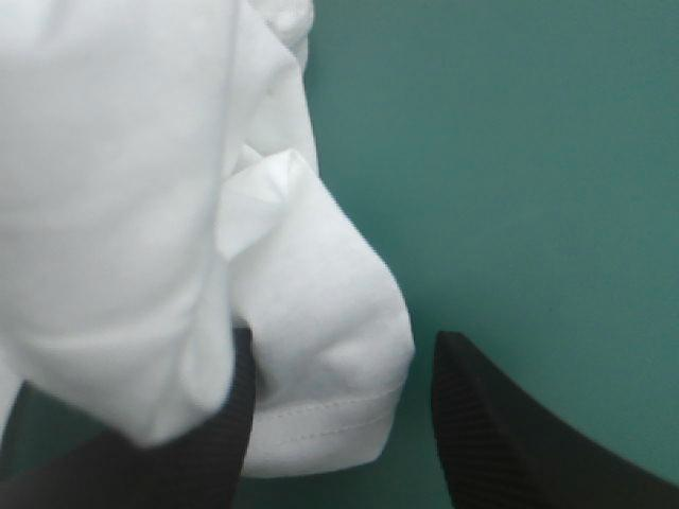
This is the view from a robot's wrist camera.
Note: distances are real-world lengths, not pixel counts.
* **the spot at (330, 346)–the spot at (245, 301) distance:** 0.022 m
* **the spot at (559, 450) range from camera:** 0.074 m
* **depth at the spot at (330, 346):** 0.118 m
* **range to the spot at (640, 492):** 0.063 m
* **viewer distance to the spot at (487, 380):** 0.095 m
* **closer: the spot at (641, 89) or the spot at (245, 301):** the spot at (245, 301)
